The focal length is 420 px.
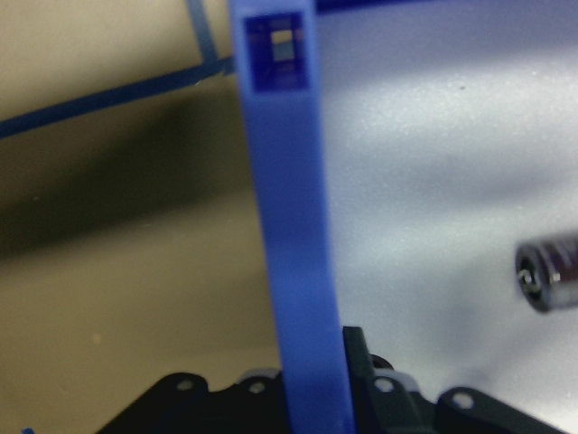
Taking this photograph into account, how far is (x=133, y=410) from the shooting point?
0.102 metres

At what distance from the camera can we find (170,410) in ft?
0.336

